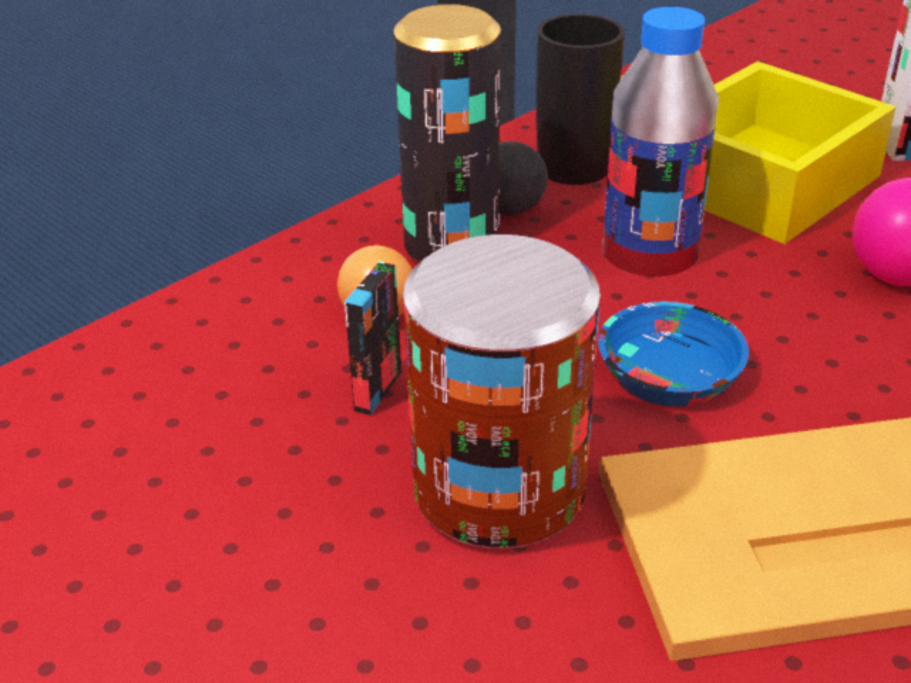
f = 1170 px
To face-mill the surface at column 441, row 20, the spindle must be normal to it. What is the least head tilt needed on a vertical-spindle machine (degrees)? 0°
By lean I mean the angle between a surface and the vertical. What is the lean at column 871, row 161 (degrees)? 0°
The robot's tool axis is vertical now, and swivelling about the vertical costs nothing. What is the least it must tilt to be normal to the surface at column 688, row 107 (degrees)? 63°
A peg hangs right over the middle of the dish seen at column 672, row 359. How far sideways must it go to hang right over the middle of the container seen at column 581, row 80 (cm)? 21 centimeters
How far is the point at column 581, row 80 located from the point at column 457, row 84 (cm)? 13 centimeters
